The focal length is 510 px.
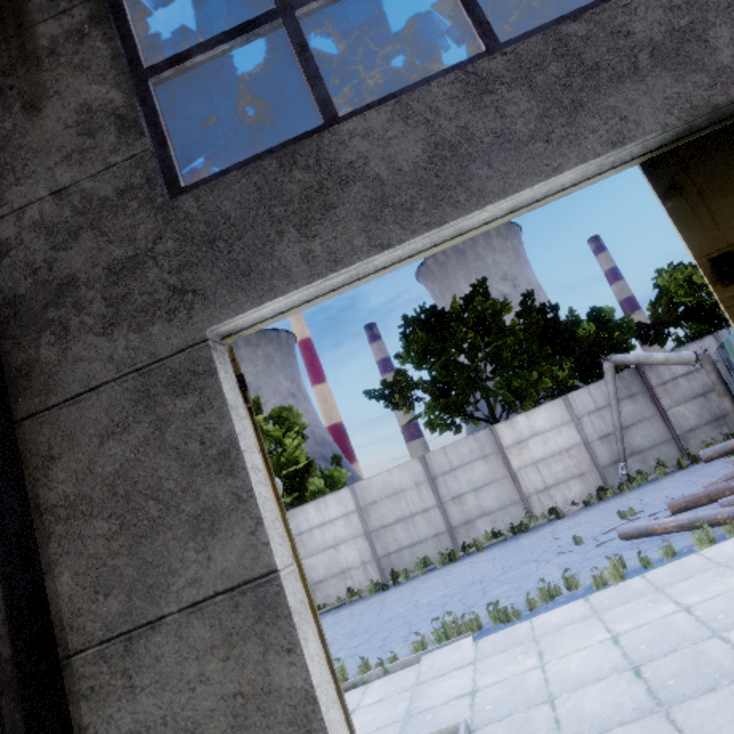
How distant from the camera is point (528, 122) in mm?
2826

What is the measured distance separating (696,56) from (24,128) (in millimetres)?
4288

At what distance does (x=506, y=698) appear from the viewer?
6304 millimetres

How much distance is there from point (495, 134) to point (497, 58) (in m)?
0.52

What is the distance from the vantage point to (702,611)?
241 inches

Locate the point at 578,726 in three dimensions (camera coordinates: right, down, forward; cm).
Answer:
(213, 357, 504)

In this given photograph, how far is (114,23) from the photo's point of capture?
3709mm

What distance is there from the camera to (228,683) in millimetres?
2686

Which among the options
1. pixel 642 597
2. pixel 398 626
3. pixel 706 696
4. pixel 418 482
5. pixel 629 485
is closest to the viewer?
pixel 706 696

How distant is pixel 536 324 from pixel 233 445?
19.9 metres

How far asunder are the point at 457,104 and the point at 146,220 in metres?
2.04

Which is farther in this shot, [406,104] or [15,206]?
[15,206]

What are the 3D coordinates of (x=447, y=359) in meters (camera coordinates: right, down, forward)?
(3.75, -0.36, 22.87)

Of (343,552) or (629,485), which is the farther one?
(343,552)

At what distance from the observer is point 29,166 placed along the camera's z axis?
3580 millimetres

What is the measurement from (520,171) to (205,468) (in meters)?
2.42

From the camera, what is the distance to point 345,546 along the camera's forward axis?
763 inches

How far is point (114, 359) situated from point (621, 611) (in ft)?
24.7

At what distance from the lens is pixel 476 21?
3088 millimetres

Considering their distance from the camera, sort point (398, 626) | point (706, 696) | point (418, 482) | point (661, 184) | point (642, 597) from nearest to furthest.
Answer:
point (661, 184), point (706, 696), point (642, 597), point (398, 626), point (418, 482)

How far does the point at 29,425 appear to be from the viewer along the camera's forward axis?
3.22 metres

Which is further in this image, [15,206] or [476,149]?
[15,206]

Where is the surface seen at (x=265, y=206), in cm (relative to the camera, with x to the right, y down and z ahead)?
(-59, -97, 312)
